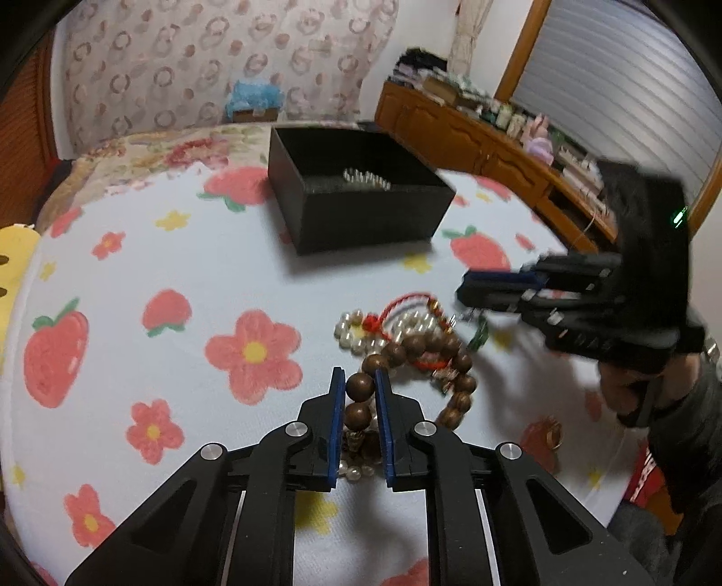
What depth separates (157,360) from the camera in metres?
0.13

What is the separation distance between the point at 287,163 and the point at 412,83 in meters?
2.03

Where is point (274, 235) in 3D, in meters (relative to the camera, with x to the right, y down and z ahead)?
(-0.067, -0.055, 0.204)

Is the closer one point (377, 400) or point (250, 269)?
point (377, 400)

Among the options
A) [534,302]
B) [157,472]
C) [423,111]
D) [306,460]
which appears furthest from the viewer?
[423,111]

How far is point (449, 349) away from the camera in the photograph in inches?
6.21

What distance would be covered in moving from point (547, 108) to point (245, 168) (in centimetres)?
191.1

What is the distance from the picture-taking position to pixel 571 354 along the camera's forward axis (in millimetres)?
111

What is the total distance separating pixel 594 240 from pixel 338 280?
4.235ft

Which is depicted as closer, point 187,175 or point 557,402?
point 557,402

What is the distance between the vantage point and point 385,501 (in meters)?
0.12

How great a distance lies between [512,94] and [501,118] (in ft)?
1.00

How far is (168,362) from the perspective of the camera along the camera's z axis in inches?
5.04

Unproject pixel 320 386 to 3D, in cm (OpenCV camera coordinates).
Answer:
(-2.2, 4.3, 14.6)

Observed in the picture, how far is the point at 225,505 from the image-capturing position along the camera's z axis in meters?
0.06

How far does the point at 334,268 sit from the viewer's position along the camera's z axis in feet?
0.65

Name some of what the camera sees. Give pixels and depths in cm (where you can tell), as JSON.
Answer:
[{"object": "black box", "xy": [361, 212], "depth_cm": 18.5}, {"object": "small ring", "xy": [553, 435]}, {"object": "wooden cabinet", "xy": [487, 149], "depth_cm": 119.3}, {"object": "brown wooden bead bracelet", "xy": [408, 350]}, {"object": "red cord", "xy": [406, 302]}]

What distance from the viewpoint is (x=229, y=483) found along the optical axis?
0.202 ft
